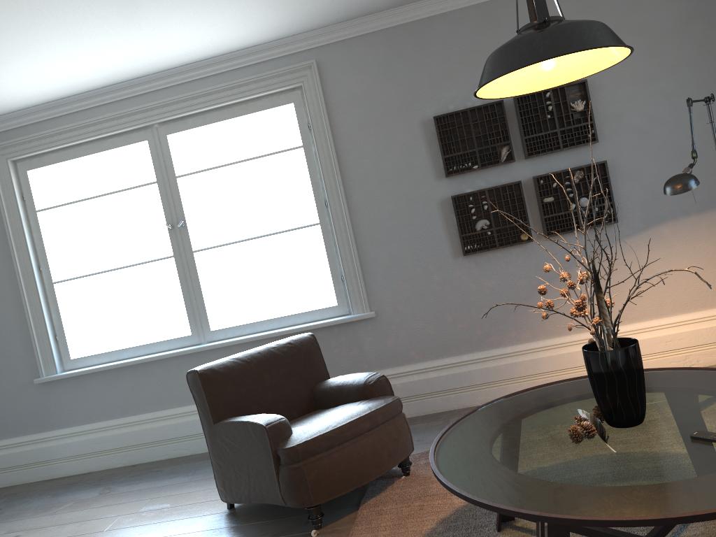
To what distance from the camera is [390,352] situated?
435 centimetres

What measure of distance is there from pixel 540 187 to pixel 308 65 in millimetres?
1782

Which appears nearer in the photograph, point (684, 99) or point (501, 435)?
point (501, 435)

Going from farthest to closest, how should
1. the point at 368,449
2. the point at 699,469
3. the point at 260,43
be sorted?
1. the point at 260,43
2. the point at 368,449
3. the point at 699,469

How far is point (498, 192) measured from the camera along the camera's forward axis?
13.6 feet

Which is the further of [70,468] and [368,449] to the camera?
[70,468]

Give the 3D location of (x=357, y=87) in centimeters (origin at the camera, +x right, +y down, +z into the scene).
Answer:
(0, -122, 427)

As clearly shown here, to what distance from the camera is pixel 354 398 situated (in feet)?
10.9

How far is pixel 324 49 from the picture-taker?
4.28 meters

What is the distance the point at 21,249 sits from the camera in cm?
467

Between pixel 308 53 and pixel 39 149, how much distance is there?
7.01 feet

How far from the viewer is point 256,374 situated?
3431mm

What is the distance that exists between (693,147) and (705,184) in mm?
1180

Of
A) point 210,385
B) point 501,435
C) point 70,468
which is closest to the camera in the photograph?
point 501,435

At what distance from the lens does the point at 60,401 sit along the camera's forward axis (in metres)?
4.73

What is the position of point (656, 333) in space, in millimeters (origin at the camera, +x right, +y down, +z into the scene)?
(1959, 456, 4073)

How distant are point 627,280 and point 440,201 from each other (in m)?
1.34

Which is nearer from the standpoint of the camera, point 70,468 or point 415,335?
point 415,335

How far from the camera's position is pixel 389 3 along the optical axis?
4025 mm

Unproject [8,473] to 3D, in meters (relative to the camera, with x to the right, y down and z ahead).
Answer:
(-2.70, 1.61, 4.79)

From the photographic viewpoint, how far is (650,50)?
3993 mm

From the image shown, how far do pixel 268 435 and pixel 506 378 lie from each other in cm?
198

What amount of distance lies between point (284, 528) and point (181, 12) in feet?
9.20
